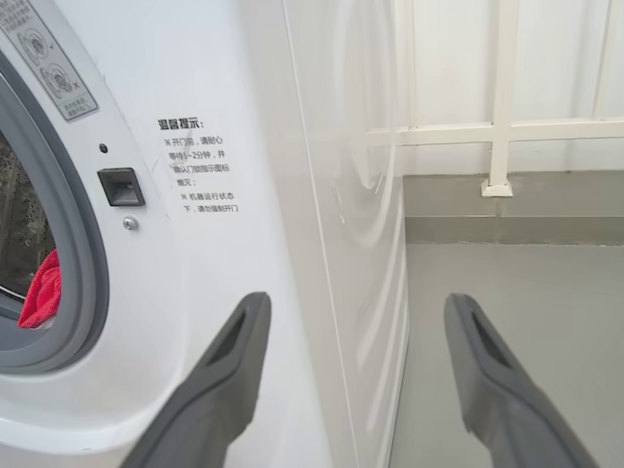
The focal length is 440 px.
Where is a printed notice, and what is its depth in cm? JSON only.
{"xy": [201, 164], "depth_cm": 20.4}
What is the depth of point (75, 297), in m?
0.301
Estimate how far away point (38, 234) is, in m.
0.640
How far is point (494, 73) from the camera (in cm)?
107.9
